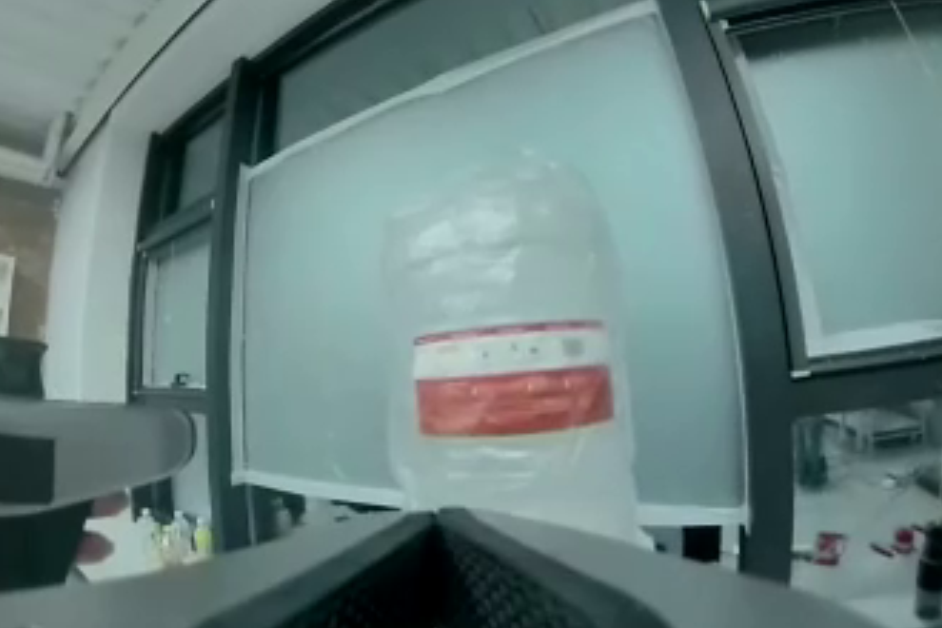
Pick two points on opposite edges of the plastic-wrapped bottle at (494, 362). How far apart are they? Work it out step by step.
Actual size ≈ 22.3 cm
Edges: (396, 374), (620, 347)
Apparent size = √((620 - 396)² + (374 - 347)²) = 226 px
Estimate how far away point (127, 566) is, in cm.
138.8
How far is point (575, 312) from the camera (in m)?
0.381
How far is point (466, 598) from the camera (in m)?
0.091
